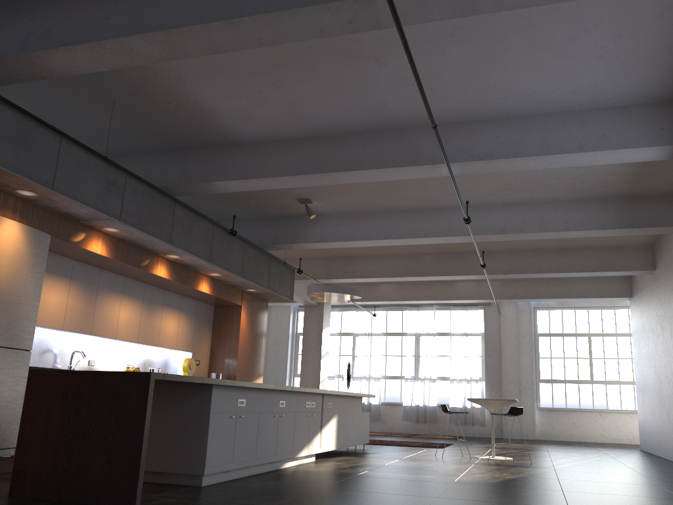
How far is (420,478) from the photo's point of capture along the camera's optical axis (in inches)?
256

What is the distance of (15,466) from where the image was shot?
4.51 m

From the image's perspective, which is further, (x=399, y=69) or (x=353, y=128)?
(x=353, y=128)

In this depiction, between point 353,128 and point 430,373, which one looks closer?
point 353,128

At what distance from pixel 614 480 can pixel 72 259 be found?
7167 mm

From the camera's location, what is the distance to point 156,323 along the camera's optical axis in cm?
896

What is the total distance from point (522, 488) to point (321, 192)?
202 inches

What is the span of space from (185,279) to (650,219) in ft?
23.0

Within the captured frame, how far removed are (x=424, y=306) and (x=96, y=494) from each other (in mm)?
14199

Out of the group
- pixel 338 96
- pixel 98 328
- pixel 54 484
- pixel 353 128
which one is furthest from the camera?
pixel 98 328

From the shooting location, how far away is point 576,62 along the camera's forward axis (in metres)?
5.47

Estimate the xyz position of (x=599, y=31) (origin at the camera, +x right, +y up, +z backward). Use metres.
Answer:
(2.05, 2.01, -5.01)

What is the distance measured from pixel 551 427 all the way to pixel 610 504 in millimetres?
11836

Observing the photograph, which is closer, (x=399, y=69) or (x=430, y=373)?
(x=399, y=69)

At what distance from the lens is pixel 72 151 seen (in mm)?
6011

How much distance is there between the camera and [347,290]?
10.2 meters

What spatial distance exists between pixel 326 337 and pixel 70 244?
9.82 metres

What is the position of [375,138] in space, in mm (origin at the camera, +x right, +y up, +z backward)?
(169, 1508, -6926)

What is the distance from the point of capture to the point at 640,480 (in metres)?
7.09

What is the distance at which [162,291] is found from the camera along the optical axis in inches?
359

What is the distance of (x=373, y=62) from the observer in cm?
558

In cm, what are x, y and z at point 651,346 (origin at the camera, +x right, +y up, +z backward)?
(586, -165, -1174)

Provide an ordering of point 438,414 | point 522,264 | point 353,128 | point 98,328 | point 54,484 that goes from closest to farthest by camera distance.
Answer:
point 54,484
point 353,128
point 98,328
point 522,264
point 438,414
